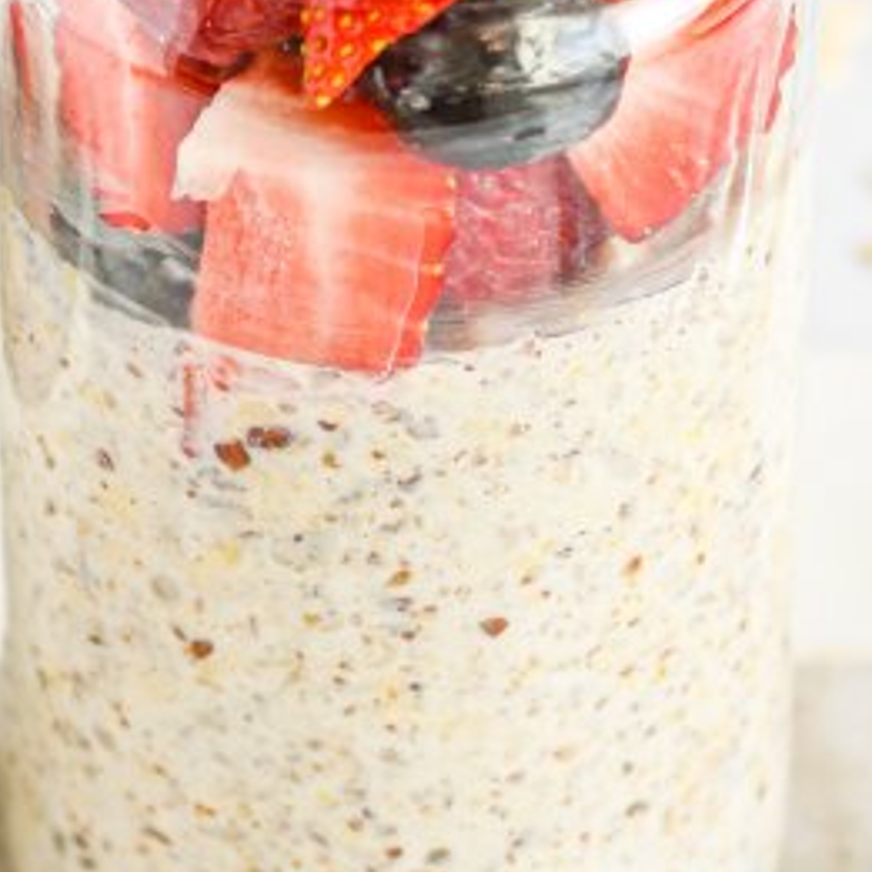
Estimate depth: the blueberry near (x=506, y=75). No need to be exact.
Close to 434 millimetres.
